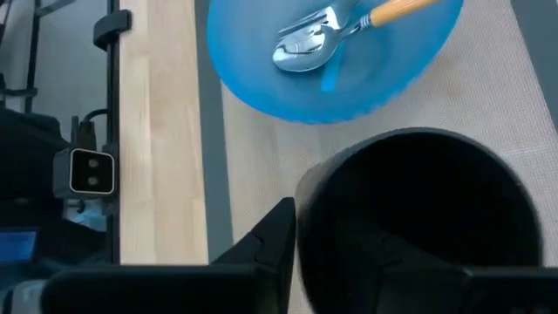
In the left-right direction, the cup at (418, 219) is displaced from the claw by five centimetres to the right.
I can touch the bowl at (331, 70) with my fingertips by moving three centimetres to the right, four centimetres up and sixteen centimetres forward.
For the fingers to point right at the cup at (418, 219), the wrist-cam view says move down.
